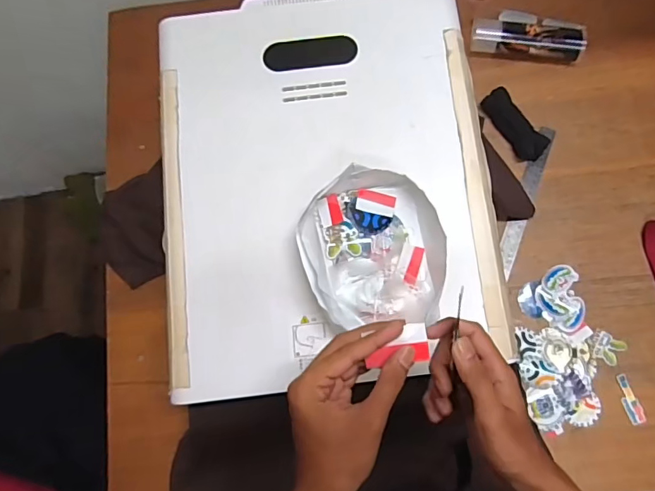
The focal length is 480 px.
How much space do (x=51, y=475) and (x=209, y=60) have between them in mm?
768

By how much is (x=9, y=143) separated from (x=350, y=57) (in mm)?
1523

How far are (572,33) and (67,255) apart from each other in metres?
1.60

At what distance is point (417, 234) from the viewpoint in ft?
1.84

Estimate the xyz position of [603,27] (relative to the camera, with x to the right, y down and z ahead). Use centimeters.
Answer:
(45.5, -35.9, 74.6)

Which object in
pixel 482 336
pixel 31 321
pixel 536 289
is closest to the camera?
pixel 482 336

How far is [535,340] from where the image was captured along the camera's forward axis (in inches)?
26.91

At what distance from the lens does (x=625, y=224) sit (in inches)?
27.77

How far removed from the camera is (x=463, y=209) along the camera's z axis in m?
0.57

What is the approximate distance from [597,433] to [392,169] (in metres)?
0.48

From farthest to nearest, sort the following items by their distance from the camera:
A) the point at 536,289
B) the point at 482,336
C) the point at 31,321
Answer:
1. the point at 31,321
2. the point at 536,289
3. the point at 482,336

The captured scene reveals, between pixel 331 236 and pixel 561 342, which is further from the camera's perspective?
pixel 561 342

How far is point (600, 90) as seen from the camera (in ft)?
2.47

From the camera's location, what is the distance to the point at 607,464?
2.081 feet

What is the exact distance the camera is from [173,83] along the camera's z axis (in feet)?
2.12

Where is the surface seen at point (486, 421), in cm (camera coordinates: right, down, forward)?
(12.3, 13.5, 35.4)

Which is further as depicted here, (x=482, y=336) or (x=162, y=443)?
(x=162, y=443)

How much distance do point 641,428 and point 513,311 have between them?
243mm

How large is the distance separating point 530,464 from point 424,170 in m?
0.35

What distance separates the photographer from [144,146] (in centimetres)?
83.0

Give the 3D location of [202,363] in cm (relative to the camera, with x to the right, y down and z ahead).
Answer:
(-14.1, 13.6, 56.5)

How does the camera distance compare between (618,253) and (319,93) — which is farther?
(618,253)

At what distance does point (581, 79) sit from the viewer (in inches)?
29.70
